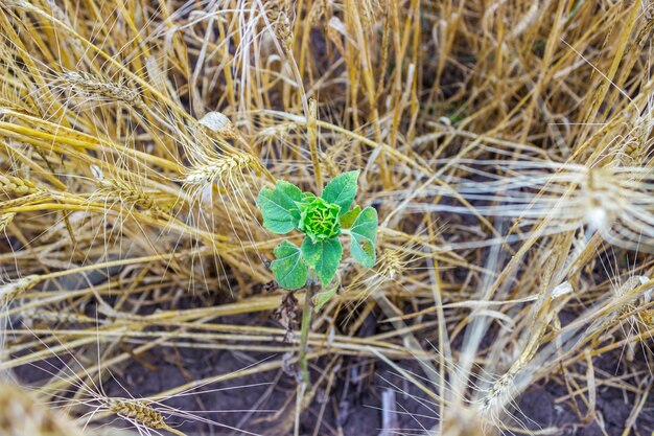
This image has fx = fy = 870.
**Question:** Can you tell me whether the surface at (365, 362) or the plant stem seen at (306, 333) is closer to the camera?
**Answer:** The plant stem seen at (306, 333) is in front.

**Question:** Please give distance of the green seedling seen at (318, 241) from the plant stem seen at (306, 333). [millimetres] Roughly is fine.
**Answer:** About 146 mm apart.

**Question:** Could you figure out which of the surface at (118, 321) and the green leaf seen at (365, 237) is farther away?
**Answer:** Looks like the surface at (118, 321).

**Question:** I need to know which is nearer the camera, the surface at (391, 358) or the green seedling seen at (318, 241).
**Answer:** That's the green seedling seen at (318, 241).

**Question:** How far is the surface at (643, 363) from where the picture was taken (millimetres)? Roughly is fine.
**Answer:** The surface at (643, 363) sits about 1074 mm away.

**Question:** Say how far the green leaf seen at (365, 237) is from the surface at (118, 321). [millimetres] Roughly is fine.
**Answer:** Close to 406 mm.

